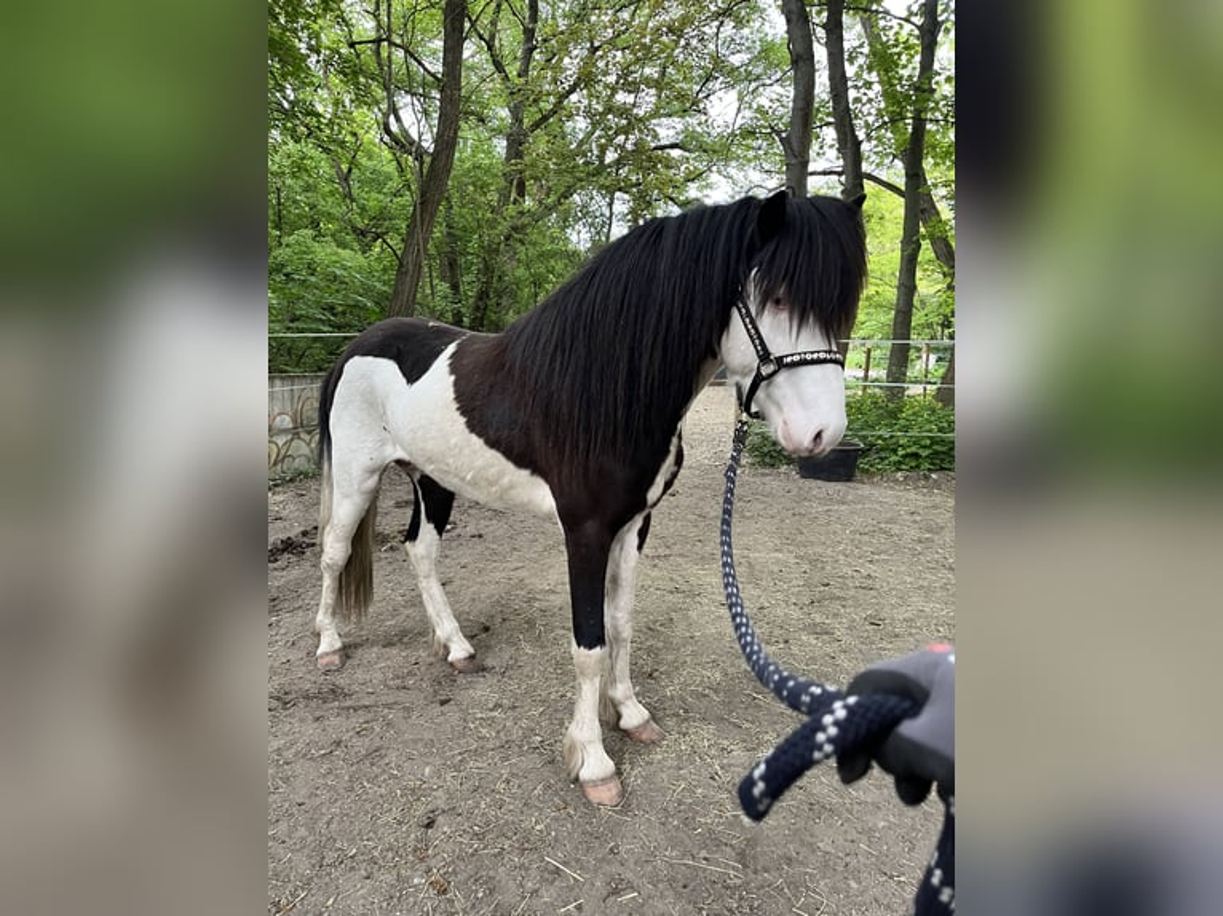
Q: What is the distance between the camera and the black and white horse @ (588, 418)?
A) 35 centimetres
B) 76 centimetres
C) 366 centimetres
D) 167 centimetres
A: D)
